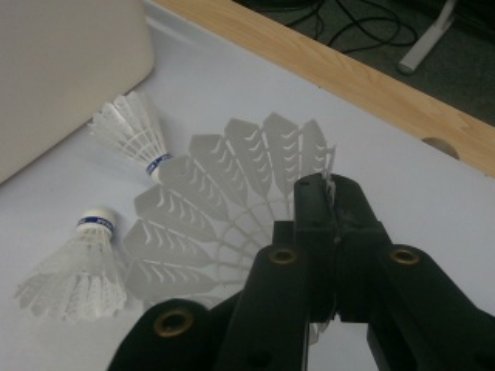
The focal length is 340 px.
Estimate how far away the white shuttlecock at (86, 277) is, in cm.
23.3
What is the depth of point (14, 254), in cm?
26.0
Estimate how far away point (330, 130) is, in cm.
35.6
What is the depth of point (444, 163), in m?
0.349
